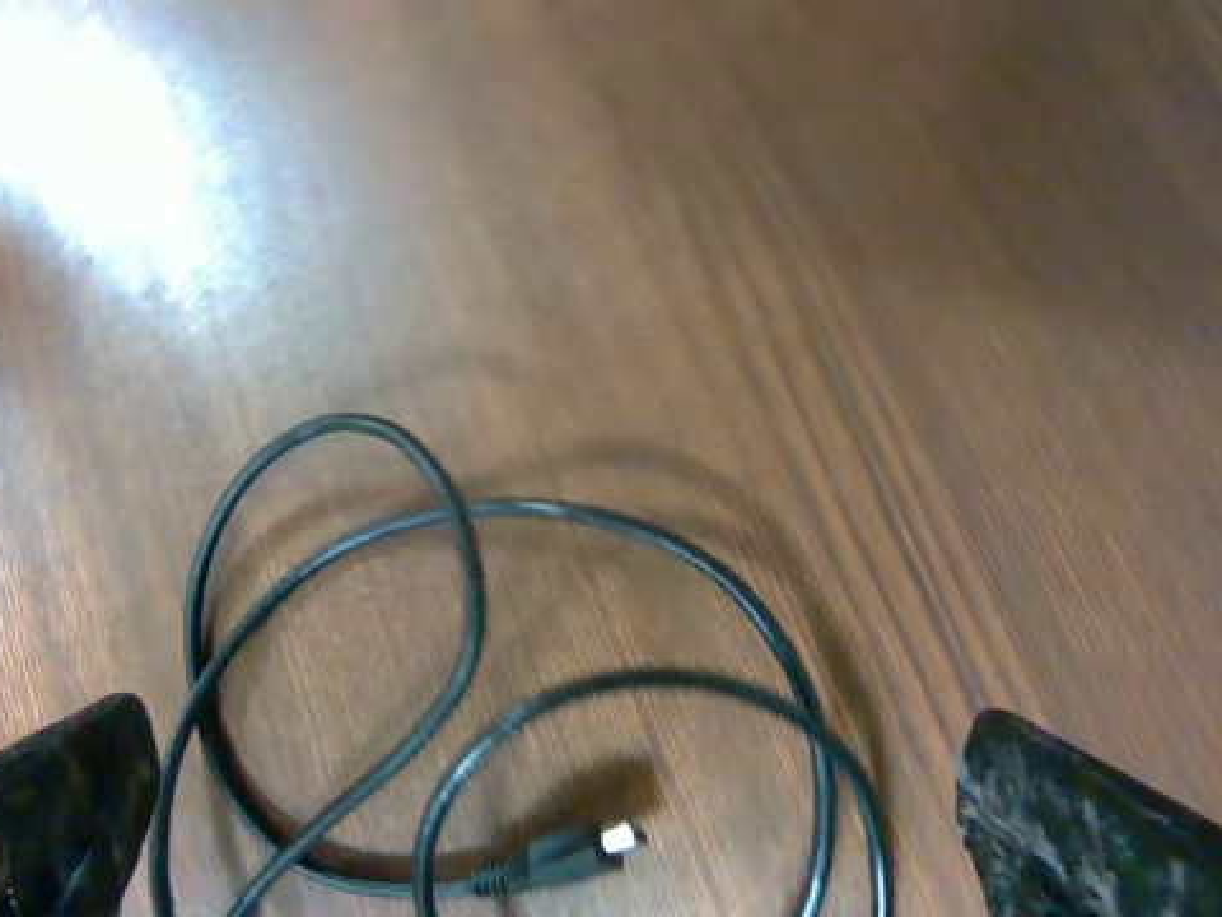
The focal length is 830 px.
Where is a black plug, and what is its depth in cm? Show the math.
Location: (576, 854)
Edges: (471, 875), (643, 841)
Apparent size = sqrt((643 - 471)**2 + (875 - 841)**2) = 175 px
Actual size ~ 5.2 cm
Distance = focal length * actual size / apparent size = 830 * 5.2 / 175 = 24.7 cm
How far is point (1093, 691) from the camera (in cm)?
22.5
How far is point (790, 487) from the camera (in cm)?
25.1
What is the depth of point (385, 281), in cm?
29.2
